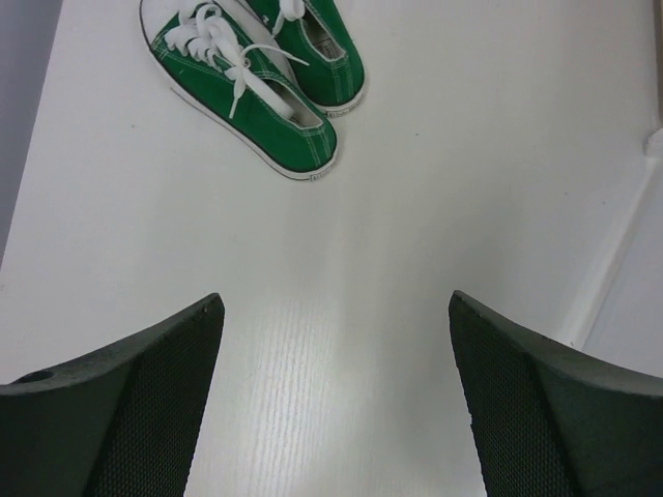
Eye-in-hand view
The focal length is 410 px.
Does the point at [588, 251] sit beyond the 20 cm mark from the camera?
Yep.
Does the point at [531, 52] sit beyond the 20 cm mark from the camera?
Yep.
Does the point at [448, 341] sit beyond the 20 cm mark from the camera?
Yep.
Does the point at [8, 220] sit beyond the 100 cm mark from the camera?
Nope.
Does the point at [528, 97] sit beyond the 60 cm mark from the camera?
Nope.
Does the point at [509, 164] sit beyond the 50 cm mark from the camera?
Nope.
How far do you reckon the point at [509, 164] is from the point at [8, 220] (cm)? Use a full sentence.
distance from the point at [509, 164] to the point at [8, 220] is roughly 49.1 cm
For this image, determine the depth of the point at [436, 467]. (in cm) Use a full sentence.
Seen from the camera, the point at [436, 467] lies at a depth of 33.8 cm.
